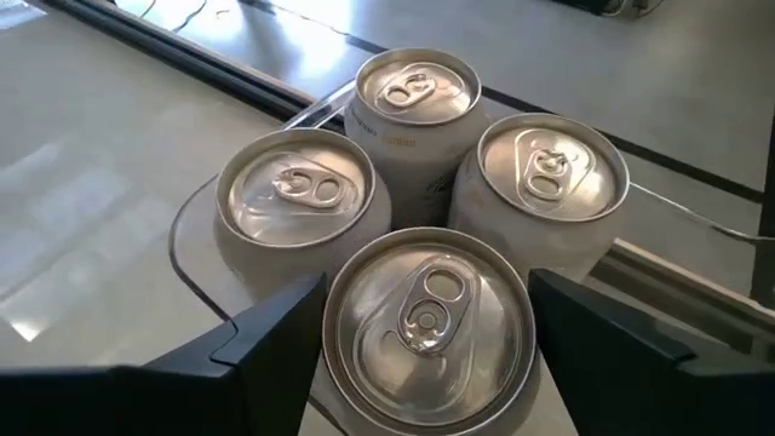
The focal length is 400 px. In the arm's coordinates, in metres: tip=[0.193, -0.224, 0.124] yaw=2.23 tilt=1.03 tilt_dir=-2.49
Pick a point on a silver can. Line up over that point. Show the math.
Silver can: pixel (429, 322)
Spot straight below the gripper: (432, 287)
Error right in the image ~ -0.003 m
Error up in the image ~ -0.015 m
Image right, in the arm's axes = (cos(yaw), sin(yaw)) = (cos(2.23), sin(2.23)) = (-0.612, 0.790)
Image up, in the arm's axes = (-sin(yaw), cos(yaw)) = (-0.790, -0.612)
Move = error right * image right + error up * image up = -0.003 * (-0.612, 0.790) + (-0.015) * (-0.790, -0.612) = (0.014, 0.007) m
New position = tip + move = (0.193, -0.224) + (0.014, 0.007) = (0.207, -0.217) m
Distance to move = sqrt(0.014**2 + 0.007**2) = 0.016 m
Lined up already (within 0.02 m)? 0.016 < 0.02, so yes
